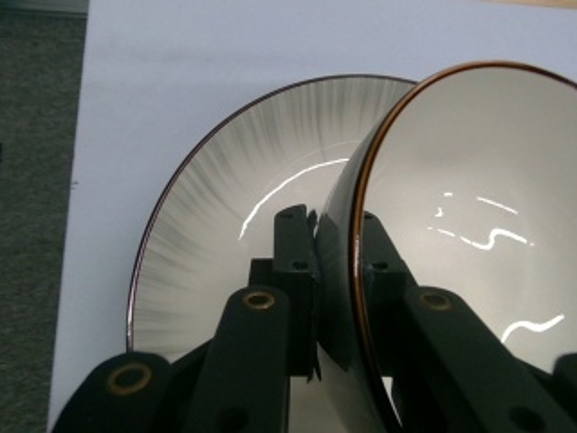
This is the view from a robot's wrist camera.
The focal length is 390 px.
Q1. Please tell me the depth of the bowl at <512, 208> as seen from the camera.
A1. About 127 mm

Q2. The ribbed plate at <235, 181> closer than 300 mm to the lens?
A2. Yes

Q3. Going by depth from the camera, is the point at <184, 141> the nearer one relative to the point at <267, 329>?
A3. No

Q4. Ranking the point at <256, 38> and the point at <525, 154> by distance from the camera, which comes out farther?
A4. The point at <256, 38>

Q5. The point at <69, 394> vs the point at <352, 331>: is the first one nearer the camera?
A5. No

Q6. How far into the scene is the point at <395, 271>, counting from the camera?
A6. About 74 mm

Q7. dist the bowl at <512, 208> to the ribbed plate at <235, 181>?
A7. About 94 mm

